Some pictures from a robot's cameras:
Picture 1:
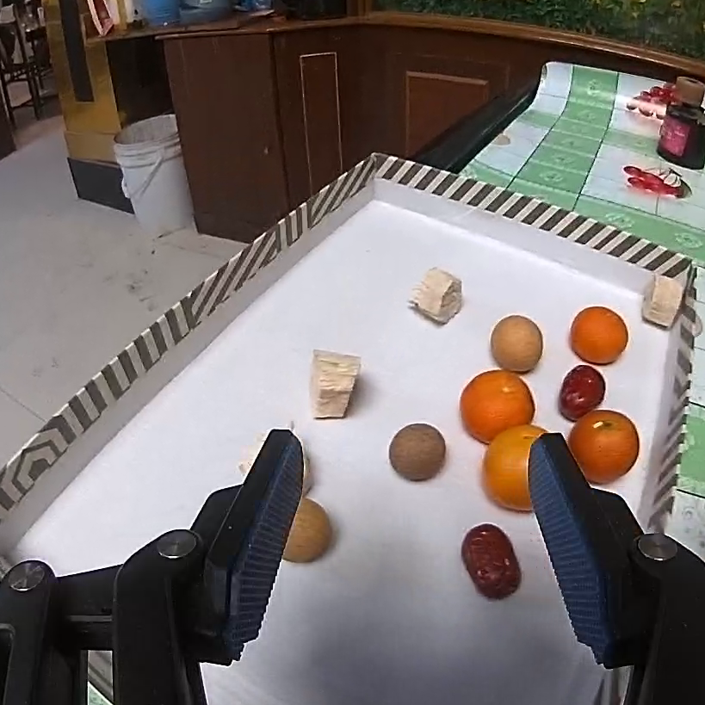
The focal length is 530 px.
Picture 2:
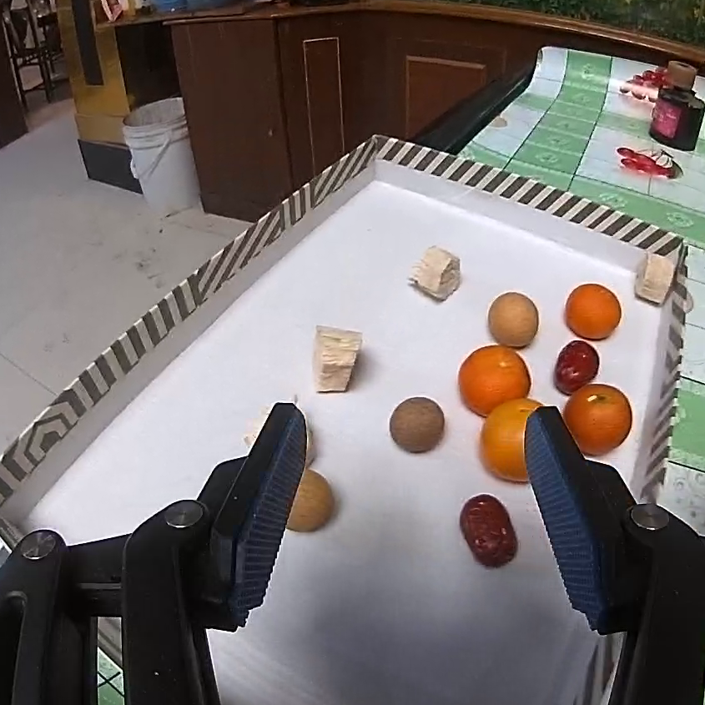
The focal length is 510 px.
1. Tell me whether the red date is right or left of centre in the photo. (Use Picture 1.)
right
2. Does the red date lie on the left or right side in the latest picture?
right
